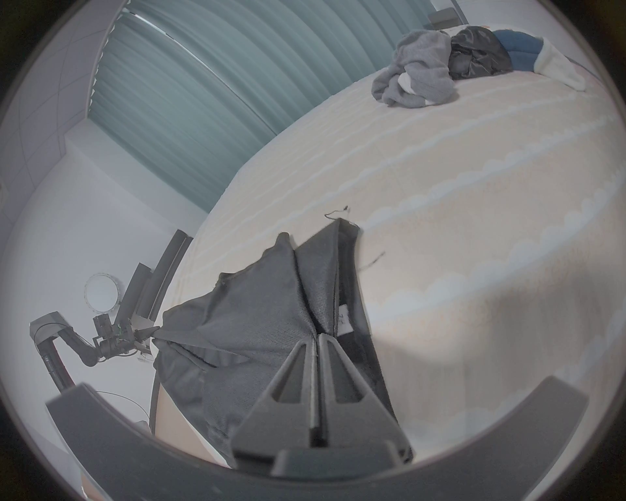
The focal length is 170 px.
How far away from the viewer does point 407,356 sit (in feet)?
0.26

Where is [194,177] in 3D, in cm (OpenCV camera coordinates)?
(-154.2, -95.7, 182.9)

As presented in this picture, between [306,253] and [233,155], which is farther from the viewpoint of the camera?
[233,155]

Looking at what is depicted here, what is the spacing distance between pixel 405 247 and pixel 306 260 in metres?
0.08

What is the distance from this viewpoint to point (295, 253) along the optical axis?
6.41 inches

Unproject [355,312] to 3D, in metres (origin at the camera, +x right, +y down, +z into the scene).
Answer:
(0.030, 0.043, 0.112)

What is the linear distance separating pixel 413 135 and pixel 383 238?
16.1cm

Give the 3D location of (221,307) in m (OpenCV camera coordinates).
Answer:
(-0.123, 0.077, 0.204)

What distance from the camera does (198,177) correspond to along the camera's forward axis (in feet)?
5.99

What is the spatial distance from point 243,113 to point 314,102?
0.66m

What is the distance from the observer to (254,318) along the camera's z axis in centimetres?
14.5

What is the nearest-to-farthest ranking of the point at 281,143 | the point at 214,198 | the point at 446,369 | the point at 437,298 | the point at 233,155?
the point at 446,369 → the point at 437,298 → the point at 281,143 → the point at 233,155 → the point at 214,198

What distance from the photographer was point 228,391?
12.7cm

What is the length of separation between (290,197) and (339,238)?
18.2cm

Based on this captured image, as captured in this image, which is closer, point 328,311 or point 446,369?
point 446,369

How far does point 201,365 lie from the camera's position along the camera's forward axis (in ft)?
0.58

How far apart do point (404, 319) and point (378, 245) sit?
6.1 centimetres

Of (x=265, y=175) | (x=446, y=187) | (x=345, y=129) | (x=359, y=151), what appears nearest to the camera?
(x=446, y=187)

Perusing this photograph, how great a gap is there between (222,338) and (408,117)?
391 millimetres

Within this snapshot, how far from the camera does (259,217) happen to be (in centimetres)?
33.0

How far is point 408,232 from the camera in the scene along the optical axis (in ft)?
0.39

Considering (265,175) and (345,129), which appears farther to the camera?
(265,175)

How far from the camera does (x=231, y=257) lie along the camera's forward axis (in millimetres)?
316
